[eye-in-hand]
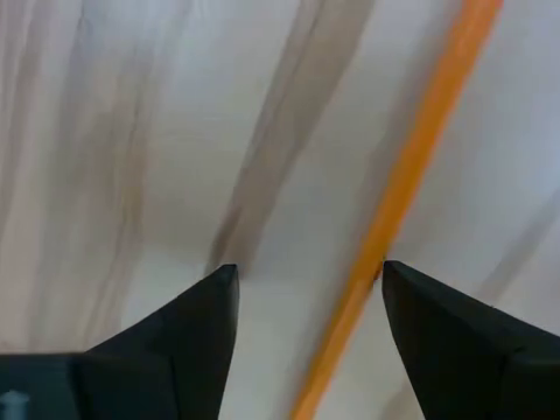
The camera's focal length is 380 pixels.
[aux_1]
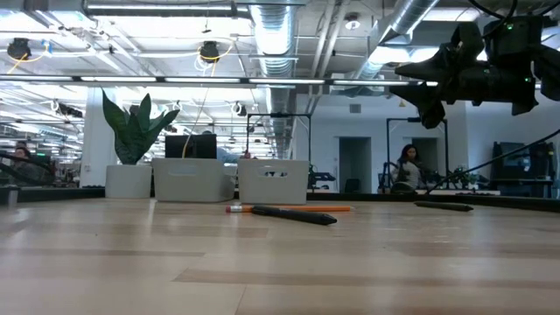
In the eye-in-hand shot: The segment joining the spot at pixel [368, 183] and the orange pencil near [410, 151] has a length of 14 millimetres.
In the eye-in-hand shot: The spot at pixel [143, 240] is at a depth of 111 millimetres.
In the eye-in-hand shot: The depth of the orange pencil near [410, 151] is 103 millimetres.
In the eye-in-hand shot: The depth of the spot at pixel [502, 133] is 102 millimetres.
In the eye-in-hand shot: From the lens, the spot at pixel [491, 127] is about 101 millimetres away.
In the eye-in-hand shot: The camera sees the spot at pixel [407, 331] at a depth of 91 millimetres.
